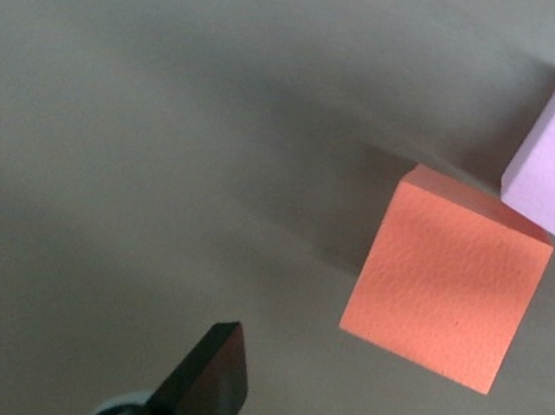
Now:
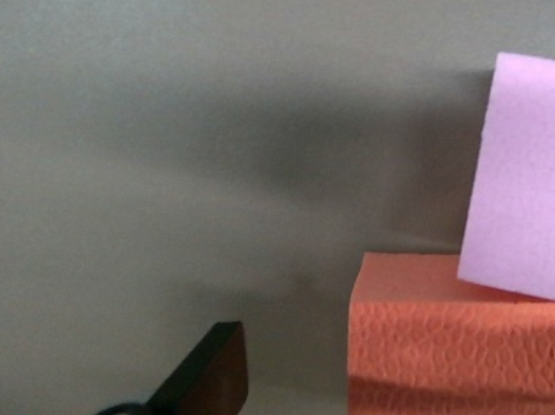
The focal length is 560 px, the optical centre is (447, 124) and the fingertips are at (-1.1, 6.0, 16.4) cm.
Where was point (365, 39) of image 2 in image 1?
[477, 7]
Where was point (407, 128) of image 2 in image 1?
[482, 86]
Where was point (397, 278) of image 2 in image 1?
[435, 183]
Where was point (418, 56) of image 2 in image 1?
[512, 36]
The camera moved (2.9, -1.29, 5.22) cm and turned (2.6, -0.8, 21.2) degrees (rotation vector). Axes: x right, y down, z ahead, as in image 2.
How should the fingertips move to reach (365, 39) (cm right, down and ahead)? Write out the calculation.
In image 1: (477, 7)
Lens distortion: small
With the camera's turn undone = (477, 7) rotated by (-2.6, 0.8, -21.2) degrees = (445, 28)
Shift in x = 445 - 365 = 80 px
Pixels from centre = 445 - 447 = -2 px
Depth = (focal length * move right - pixels from centre * move ahead) / shift = (560 * 2.9 - (-2) * 5.22) / 80 = (1624 - (-10.44)) / 80 = 1634.44 / 80 = 20.4 cm
Right of the camera = (x - centre x) * depth / focal length = (365 - 447) * 20.4 / 560 = -3.0 cm
Down from the camera = (y - centre y) * depth / focal length = (39 - 124) * 20.4 / 560 = -3.1 cm
Offset = (right, down, depth) - fingertips = (-3.0, -3.1, 20.4) - (-1.1, 6.0, 16.4) = (-1.9, -9.1, 4.0) cm
Would closing now pinch that exact spot? no
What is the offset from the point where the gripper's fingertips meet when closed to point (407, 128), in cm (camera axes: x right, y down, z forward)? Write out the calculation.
In image 1: (482, 86)
Lens distortion: small
With the camera's turn undone = (482, 86) rotated by (-2.6, 0.8, -21.2) degrees = (478, 99)
Shift in x = 478 - 407 = 71 px
Pixels from centre = 478 - 447 = 31 px
Depth = (focal length * move right - pixels from centre * move ahead) / shift = (560 * 2.9 - 31 * 5.22) / 71 = (1624 - 161.82) / 71 = 1462.18 / 71 = 20.6 cm
Right of the camera = (x - centre x) * depth / focal length = (407 - 447) * 20.6 / 560 = -1.5 cm
Down from the camera = (y - centre y) * depth / focal length = (128 - 124) * 20.6 / 560 = 0.1 cm
Offset = (right, down, depth) - fingertips = (-1.5, 0.1, 20.6) - (-1.1, 6.0, 16.4) = (-0.4, -5.9, 4.2) cm
Would closing now pinch that exact spot? no
